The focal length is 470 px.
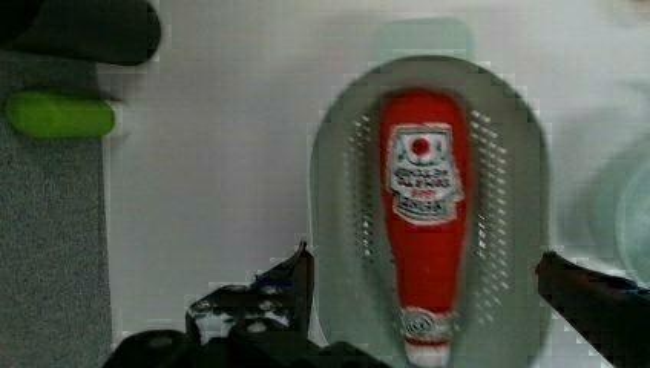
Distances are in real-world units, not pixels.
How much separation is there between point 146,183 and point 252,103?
0.109m

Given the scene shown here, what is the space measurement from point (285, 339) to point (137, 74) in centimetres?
34.3

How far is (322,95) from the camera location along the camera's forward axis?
37.2 centimetres

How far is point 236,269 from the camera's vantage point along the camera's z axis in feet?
1.251

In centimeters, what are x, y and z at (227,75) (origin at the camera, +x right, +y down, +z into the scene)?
(-8.5, -8.3, 38.3)

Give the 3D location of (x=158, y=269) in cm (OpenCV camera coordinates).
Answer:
(-14.0, 7.3, 38.2)

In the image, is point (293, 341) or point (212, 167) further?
point (212, 167)

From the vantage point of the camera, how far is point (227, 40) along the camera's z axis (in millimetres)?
381

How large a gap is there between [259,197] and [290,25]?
0.139 meters

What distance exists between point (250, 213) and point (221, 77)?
0.371ft

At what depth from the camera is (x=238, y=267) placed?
38.2 centimetres

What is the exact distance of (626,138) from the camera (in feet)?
1.080

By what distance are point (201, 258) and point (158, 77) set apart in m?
0.151

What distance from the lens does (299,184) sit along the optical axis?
0.379 meters

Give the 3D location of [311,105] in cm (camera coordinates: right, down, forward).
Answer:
(-1.6, -5.9, 37.5)

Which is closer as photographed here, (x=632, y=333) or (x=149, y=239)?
(x=632, y=333)

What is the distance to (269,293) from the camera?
0.398 feet

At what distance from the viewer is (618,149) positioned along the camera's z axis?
1.083 feet

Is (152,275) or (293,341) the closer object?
(293,341)

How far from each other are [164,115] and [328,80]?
13.7 centimetres

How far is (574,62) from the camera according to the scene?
335 millimetres
